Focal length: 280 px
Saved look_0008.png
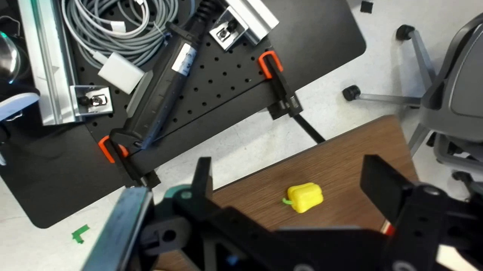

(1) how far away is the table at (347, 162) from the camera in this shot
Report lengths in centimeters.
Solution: around 54.6 cm
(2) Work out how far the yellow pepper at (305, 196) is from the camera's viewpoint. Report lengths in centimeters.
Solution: around 49.4 cm
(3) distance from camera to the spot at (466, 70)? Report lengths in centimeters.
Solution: around 84.8 cm
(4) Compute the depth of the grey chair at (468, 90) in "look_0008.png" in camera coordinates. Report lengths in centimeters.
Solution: around 82.1 cm
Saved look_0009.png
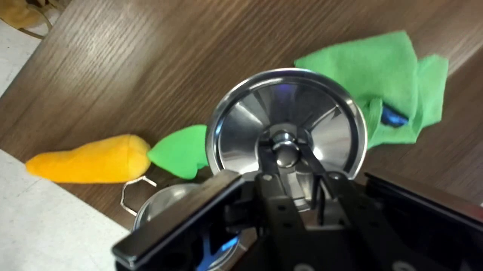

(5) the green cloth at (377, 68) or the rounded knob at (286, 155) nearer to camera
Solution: the rounded knob
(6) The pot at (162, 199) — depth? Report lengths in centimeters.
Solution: around 25.4 cm
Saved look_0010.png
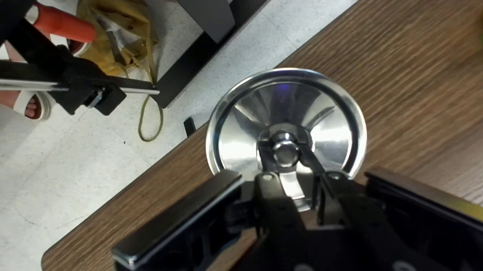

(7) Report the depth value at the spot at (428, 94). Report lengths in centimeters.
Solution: around 17.9 cm
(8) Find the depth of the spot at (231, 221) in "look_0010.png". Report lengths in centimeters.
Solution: around 12.1 cm
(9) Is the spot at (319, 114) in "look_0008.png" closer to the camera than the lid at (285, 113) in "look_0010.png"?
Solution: no
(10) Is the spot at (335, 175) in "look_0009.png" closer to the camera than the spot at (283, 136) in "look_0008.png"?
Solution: yes
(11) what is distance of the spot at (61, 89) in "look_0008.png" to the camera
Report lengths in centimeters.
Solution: around 35.4 cm
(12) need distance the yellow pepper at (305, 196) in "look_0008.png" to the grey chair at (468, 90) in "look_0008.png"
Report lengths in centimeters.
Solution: around 69.0 cm
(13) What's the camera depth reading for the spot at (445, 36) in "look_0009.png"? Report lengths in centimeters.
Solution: around 26.0 cm
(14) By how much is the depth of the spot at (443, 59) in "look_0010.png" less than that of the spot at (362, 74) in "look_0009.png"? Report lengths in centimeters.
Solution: 6.9 cm
